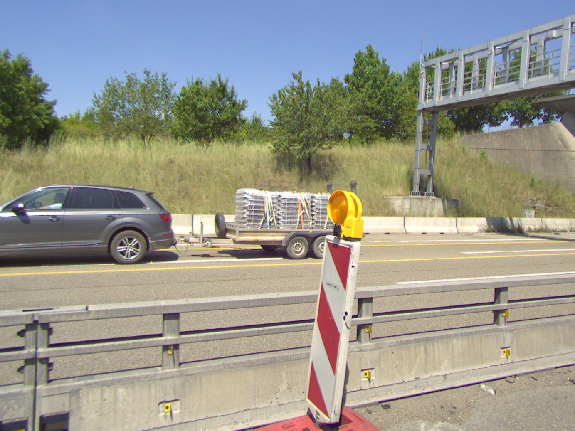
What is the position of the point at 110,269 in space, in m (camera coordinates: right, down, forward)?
(-3.43, 1.00, 7.98)

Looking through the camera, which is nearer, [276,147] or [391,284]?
[391,284]

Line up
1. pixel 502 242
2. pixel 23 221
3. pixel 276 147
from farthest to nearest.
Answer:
pixel 276 147, pixel 502 242, pixel 23 221

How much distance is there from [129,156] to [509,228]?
21328mm

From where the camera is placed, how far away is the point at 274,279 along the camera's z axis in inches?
303

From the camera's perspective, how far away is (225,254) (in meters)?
10.6

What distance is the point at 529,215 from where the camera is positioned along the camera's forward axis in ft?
81.0

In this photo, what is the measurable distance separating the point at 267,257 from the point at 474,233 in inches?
565

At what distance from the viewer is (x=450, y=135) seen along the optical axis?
118ft

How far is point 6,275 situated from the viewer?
23.6 ft

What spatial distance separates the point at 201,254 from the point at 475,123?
3837cm

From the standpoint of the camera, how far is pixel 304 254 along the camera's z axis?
10.8 meters

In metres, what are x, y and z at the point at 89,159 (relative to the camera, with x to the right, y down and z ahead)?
(-9.81, -2.66, 20.34)

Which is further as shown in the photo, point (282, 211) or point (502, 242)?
point (502, 242)

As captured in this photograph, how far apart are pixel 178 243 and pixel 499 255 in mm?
9264

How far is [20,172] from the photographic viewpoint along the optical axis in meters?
18.3

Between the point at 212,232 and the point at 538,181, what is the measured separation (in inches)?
1226

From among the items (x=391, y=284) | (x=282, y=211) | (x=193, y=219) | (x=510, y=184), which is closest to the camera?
(x=391, y=284)

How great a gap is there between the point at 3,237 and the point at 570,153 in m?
38.8

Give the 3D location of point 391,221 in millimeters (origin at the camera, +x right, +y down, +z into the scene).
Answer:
(5178, 289, 20434)

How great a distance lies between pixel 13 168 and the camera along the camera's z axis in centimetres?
1840

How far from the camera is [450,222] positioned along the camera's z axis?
72.4ft

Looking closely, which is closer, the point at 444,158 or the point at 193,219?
the point at 193,219
